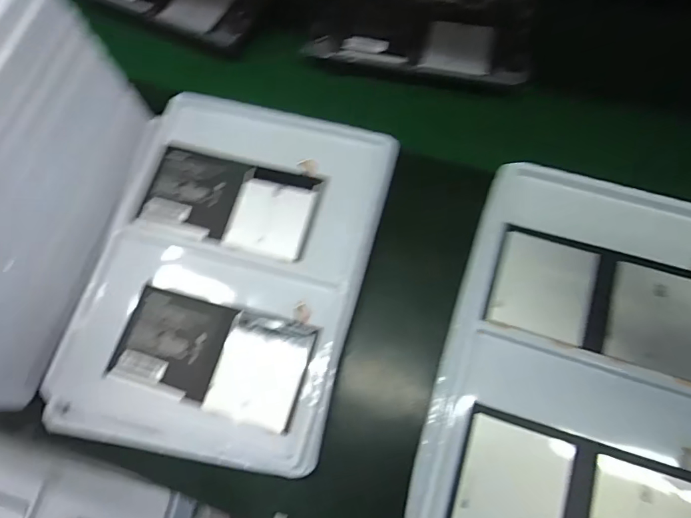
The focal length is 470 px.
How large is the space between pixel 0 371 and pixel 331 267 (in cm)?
31.4

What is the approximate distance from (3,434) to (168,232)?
331mm

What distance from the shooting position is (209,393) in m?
0.41

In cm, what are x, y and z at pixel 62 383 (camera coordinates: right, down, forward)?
(-25.2, 11.1, 42.0)

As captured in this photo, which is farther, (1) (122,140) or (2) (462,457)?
(1) (122,140)

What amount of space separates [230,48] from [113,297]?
31.5 centimetres

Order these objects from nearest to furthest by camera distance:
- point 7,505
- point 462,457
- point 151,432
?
point 462,457 → point 151,432 → point 7,505

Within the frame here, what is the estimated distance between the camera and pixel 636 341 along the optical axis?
386mm

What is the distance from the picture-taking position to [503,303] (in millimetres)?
390

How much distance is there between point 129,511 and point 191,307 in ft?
0.96

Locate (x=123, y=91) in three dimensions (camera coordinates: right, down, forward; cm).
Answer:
(-21.9, -16.5, 46.6)

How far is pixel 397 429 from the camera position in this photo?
43.3cm

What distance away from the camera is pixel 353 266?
17.05 inches

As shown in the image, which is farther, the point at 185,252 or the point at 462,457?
the point at 185,252

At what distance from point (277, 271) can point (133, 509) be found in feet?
1.14

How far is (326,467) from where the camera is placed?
468 millimetres

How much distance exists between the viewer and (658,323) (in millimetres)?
362

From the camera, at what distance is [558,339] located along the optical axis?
383 millimetres

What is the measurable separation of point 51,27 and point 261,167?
202 millimetres

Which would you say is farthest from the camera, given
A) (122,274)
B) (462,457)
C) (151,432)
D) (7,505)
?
(7,505)

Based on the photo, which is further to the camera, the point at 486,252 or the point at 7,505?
the point at 7,505

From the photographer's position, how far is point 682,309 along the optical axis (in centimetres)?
37.2

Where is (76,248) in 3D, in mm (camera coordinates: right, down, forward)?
(-262, -11, 461)
